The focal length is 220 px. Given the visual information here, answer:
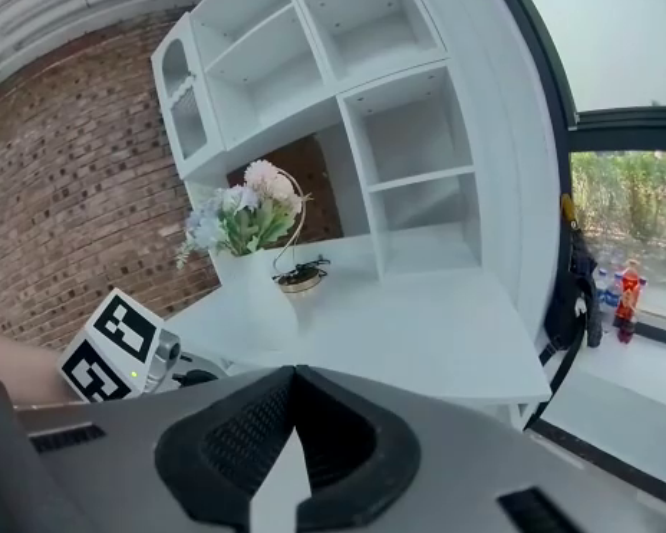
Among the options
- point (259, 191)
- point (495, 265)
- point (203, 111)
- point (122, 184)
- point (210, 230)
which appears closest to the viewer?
point (210, 230)

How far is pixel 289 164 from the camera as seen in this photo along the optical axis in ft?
4.05

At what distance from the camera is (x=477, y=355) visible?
30.2cm

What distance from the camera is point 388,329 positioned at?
1.383 feet

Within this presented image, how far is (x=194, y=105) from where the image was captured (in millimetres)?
604

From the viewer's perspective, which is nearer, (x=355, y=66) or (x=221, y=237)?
(x=221, y=237)

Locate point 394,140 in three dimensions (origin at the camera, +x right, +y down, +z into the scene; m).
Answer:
(0.262, -0.510, 0.813)

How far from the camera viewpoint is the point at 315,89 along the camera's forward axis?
2.235 ft

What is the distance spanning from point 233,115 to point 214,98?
0.10 meters

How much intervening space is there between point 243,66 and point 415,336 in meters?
1.03

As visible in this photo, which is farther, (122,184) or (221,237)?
(122,184)

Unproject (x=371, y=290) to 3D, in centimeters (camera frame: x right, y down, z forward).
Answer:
(10.3, 6.6, 58.8)

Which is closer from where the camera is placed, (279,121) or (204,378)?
(204,378)

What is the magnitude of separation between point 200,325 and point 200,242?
1.411ft

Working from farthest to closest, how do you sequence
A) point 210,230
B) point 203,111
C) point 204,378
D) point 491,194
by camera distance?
point 203,111 → point 491,194 → point 210,230 → point 204,378

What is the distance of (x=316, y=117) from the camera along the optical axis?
594 millimetres

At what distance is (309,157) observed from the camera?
1.30m

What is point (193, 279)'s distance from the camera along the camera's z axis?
3.562 ft

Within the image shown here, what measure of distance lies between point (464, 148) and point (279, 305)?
588 millimetres

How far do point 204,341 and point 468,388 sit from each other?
597 mm

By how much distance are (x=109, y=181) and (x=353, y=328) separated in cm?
137.7

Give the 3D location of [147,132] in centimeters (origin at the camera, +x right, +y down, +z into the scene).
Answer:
(-97.7, -73.2, 79.2)

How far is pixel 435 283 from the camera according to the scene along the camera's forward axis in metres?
0.53
